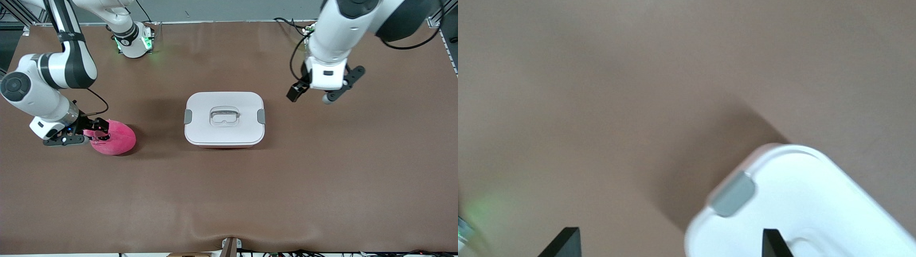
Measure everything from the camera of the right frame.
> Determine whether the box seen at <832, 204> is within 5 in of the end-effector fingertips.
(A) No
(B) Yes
(A)
